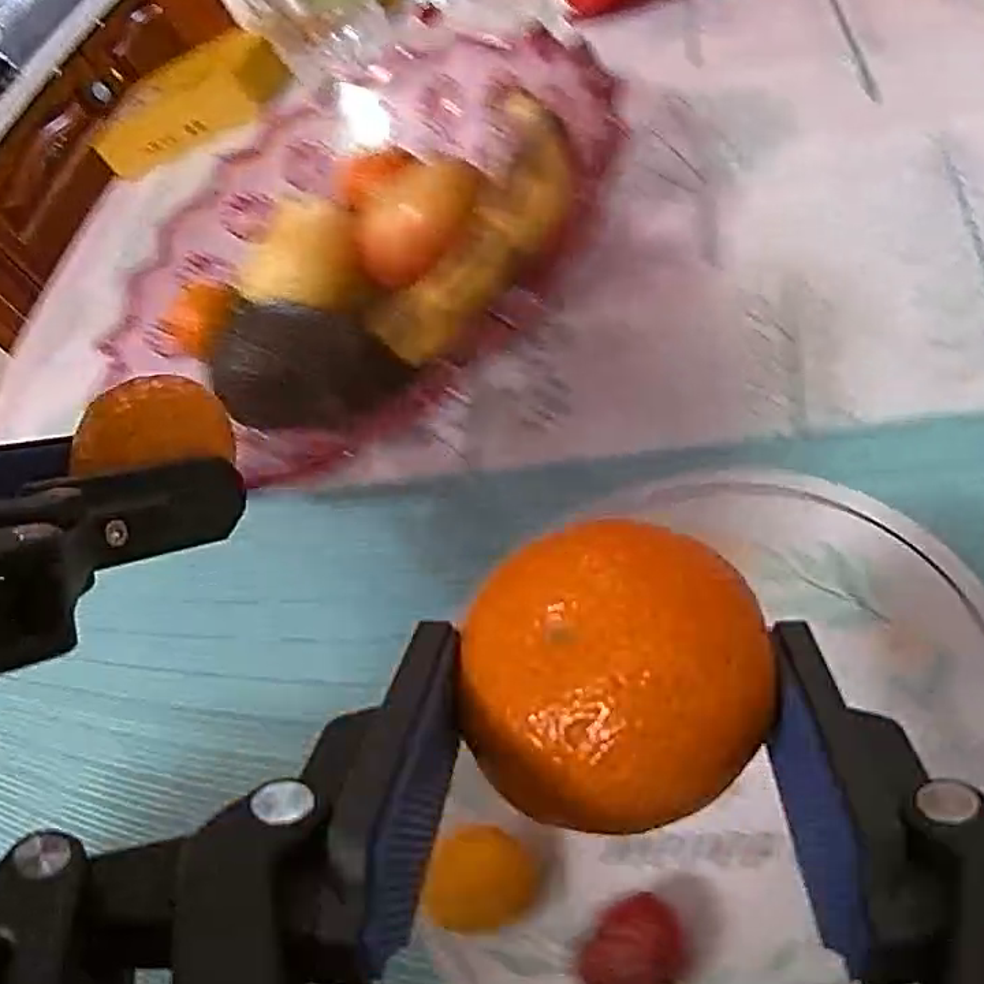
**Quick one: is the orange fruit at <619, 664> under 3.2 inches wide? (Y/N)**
Y

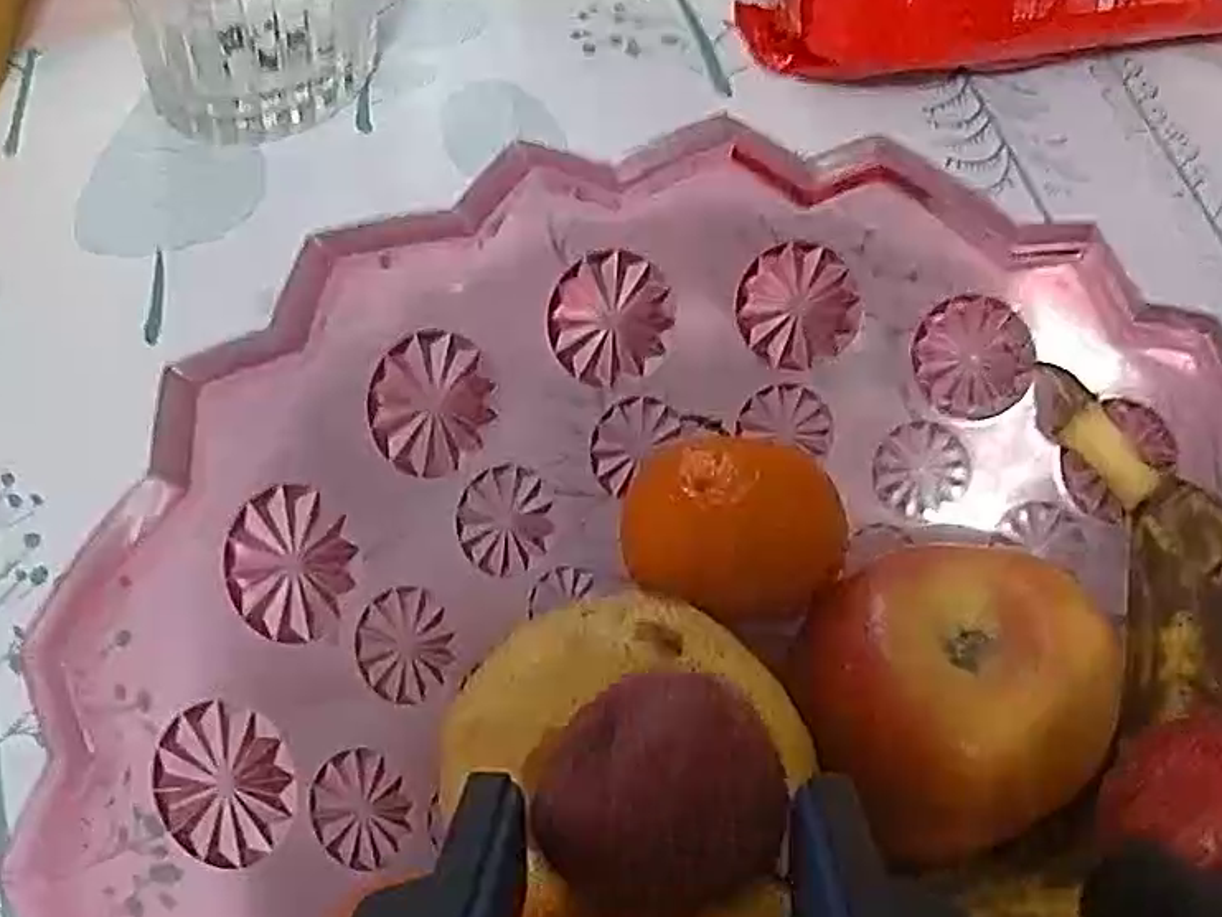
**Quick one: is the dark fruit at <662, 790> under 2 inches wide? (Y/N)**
Y

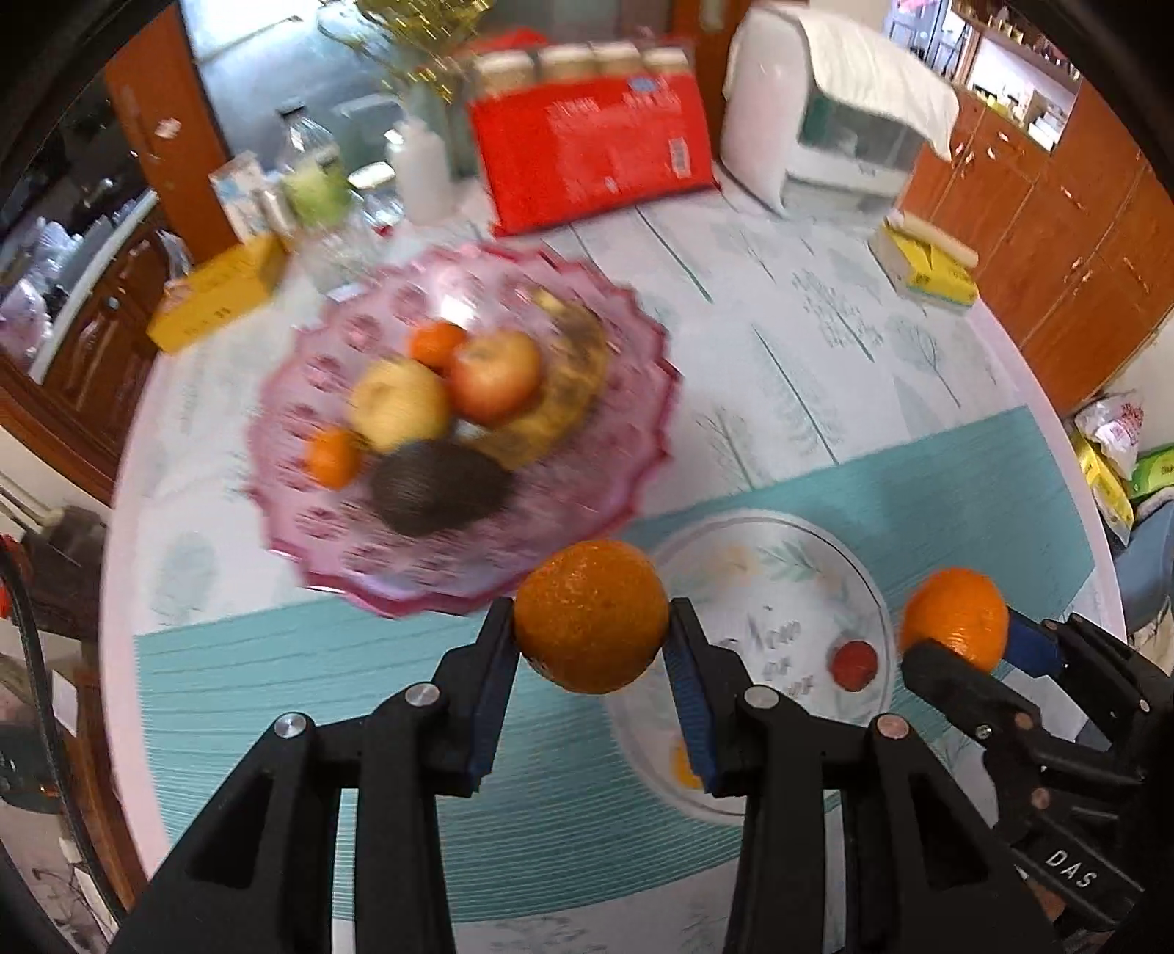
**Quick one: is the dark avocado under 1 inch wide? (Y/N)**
N

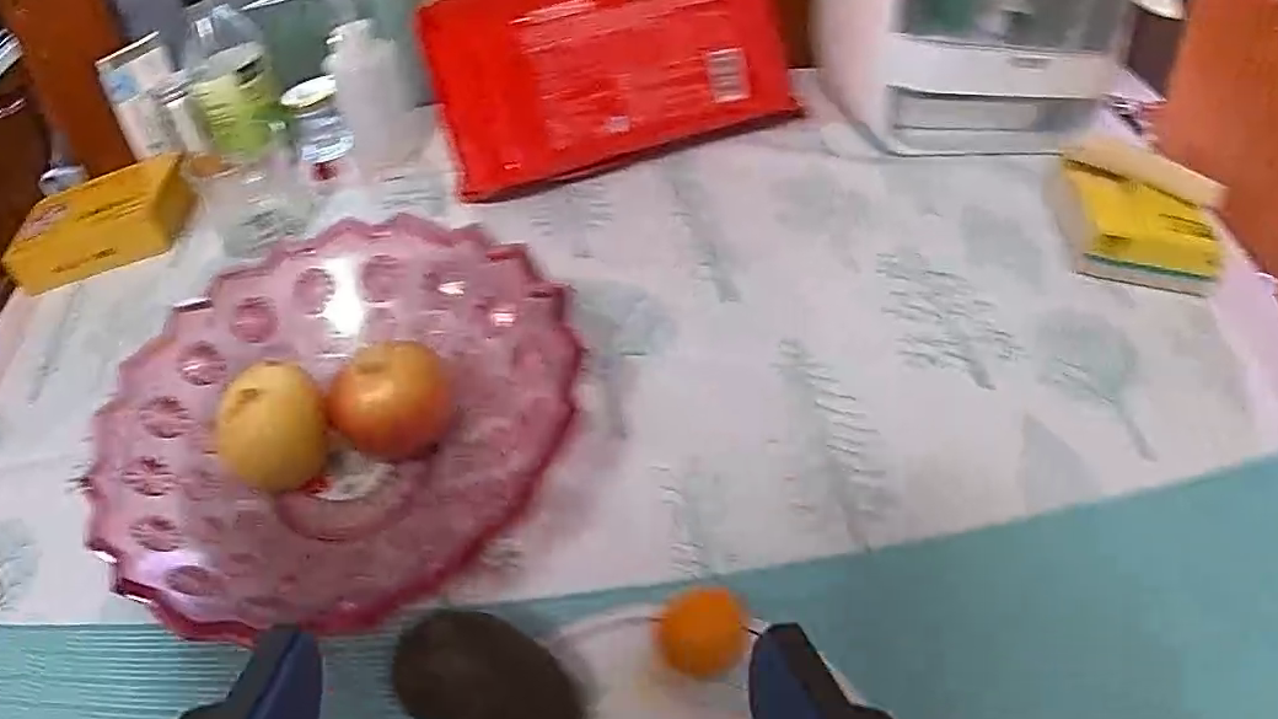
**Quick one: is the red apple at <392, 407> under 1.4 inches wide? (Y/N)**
N

